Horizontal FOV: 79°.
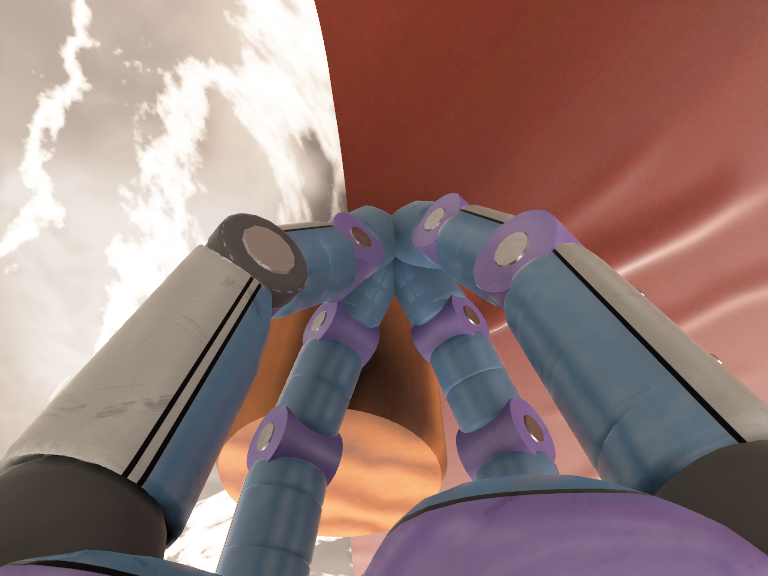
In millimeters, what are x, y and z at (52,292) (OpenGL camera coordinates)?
(-187, -3, -264)

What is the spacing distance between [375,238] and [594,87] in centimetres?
14.7

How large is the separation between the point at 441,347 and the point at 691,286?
8.19 inches

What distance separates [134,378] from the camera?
0.063 metres

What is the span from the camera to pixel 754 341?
0.304 metres

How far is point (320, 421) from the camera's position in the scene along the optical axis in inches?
5.60

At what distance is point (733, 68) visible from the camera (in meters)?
0.215

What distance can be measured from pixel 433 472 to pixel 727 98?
0.725 feet

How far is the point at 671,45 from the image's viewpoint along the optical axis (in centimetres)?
20.9

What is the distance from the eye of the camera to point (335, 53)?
0.205 meters

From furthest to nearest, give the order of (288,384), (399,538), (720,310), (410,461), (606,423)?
1. (720,310)
2. (410,461)
3. (288,384)
4. (606,423)
5. (399,538)

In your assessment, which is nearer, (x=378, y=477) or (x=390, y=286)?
(x=390, y=286)

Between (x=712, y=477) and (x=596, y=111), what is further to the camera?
(x=596, y=111)

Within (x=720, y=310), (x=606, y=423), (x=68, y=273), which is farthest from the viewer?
(x=720, y=310)

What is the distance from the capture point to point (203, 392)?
67mm

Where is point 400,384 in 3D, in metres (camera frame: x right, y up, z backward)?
(0.006, -0.037, -0.181)

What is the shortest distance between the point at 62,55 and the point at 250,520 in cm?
20.8

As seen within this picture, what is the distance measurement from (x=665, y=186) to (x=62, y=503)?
0.277 m

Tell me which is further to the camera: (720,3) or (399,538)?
(720,3)

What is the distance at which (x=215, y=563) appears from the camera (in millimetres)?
417

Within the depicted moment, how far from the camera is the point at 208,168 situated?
0.230 metres

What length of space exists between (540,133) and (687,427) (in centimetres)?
20.0

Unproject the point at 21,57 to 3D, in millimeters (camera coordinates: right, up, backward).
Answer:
(-156, 100, -202)
